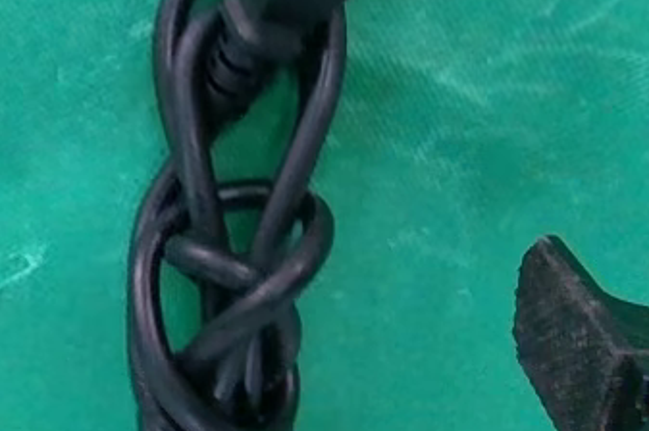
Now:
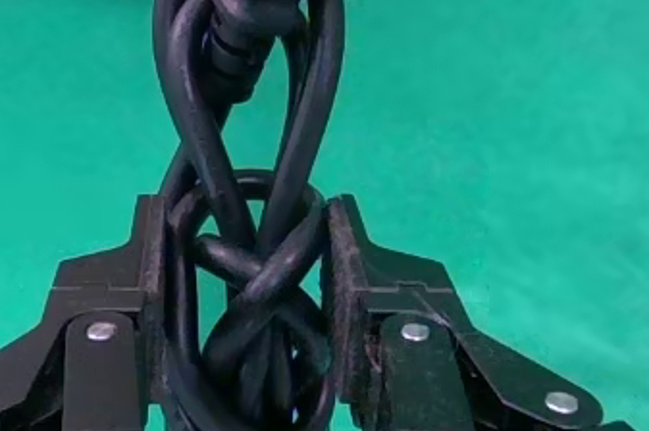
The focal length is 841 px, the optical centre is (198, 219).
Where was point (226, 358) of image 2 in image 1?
moved
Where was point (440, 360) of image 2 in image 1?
on the gripper
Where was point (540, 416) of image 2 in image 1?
on the gripper
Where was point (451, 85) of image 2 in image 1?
out of view
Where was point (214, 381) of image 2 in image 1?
moved
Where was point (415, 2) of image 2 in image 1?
out of view
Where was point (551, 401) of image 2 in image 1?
on the gripper
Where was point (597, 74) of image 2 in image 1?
out of view
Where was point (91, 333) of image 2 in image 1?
on the gripper
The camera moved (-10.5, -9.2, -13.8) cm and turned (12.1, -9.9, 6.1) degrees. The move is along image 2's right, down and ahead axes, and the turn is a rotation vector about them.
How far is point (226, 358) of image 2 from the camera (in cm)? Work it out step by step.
In image 1: it moved, so can't triangulate
Depth by eye ≈ 15.5 cm
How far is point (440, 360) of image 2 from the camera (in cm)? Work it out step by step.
In image 1: it moves with the camera, so can't triangulate
Depth by eye ≈ 11.4 cm
